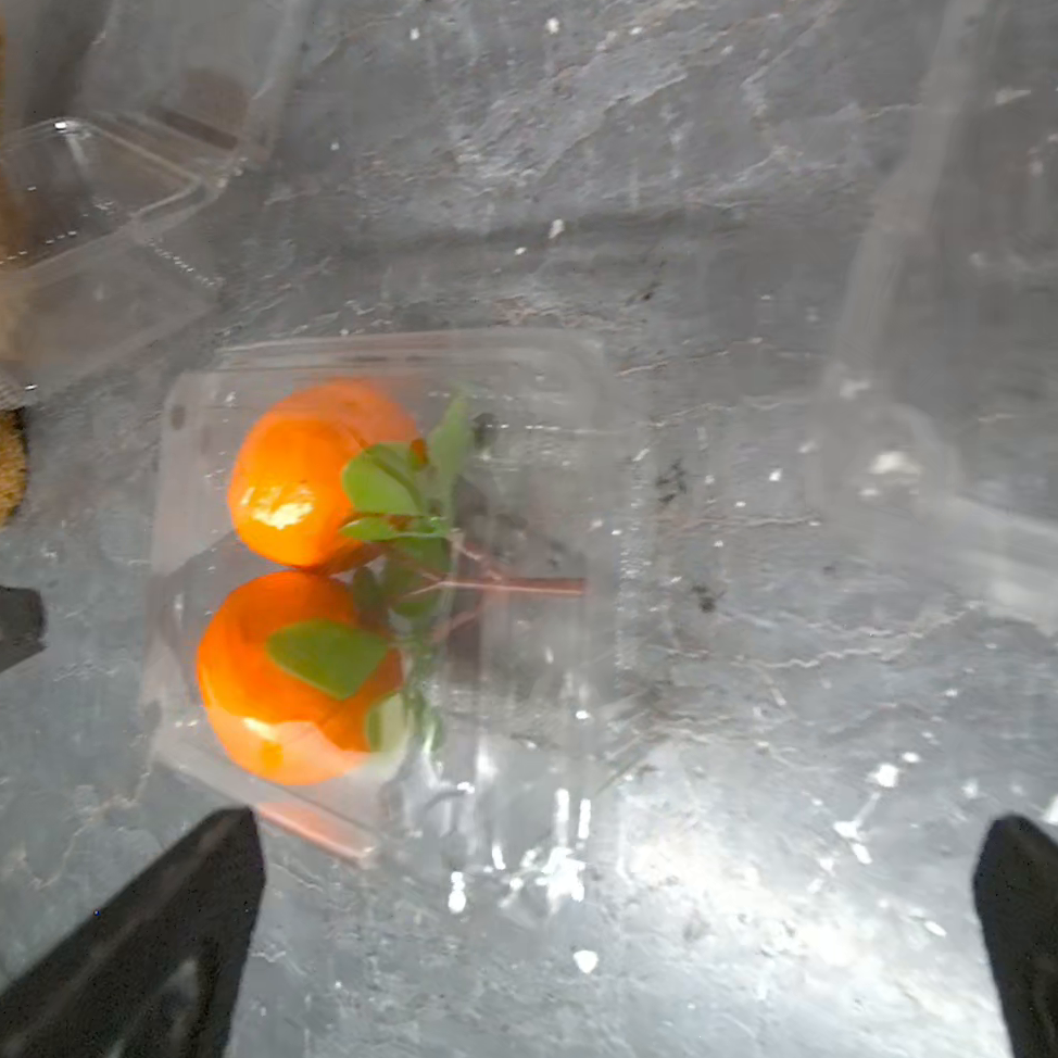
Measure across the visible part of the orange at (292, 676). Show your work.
True size: about 5.4 cm
Endpoints: (205, 634), (368, 713)
Size in the image = sqrt((368 - 205)^2 + (713 - 634)^2) = 181 px
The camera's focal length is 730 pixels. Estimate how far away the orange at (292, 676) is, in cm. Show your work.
Distance from the camera = focal length * true size / size in the image = 730 * 5.4 / 181 = 21.8 cm
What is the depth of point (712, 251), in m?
0.217
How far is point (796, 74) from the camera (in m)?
0.208
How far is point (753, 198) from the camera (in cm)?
21.2
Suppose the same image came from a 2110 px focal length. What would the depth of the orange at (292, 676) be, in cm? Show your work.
Distance from the camera = focal length * true size / size in the image = 2110 * 5.4 / 181 = 63.0 cm
